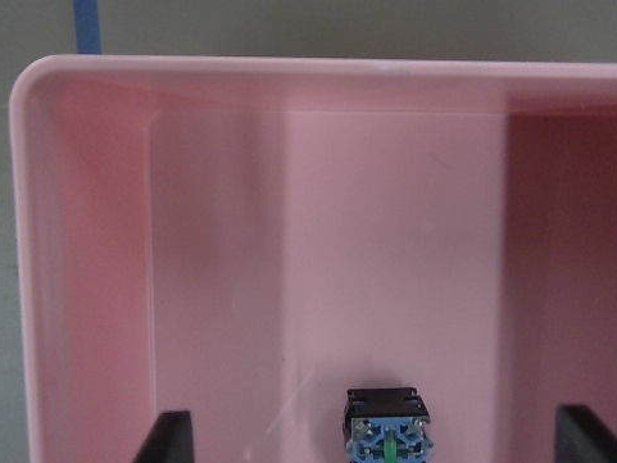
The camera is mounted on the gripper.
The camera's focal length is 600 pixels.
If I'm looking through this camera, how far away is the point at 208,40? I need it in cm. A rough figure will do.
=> 25 cm
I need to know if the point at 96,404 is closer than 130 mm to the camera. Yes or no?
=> No
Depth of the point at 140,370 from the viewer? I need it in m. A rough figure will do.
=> 0.26 m
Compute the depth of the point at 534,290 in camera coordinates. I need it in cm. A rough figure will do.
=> 27 cm
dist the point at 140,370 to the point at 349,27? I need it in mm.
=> 172 mm
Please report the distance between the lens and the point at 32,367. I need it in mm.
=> 169 mm
